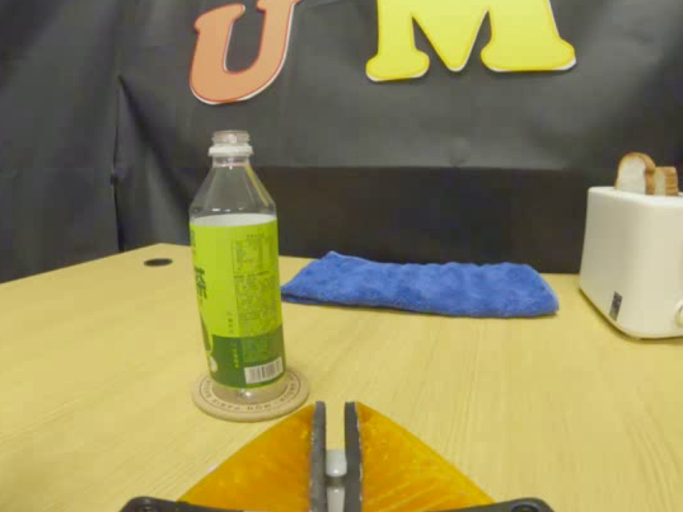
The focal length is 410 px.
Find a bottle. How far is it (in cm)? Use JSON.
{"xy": [233, 252], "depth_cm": 24.6}
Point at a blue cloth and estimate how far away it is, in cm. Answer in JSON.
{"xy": [459, 290], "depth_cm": 49.1}
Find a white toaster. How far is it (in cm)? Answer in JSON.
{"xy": [658, 235], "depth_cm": 30.7}
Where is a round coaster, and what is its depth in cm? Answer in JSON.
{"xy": [228, 410], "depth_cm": 25.0}
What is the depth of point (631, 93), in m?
0.464
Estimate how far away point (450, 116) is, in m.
0.624
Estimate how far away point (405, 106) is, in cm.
65.9
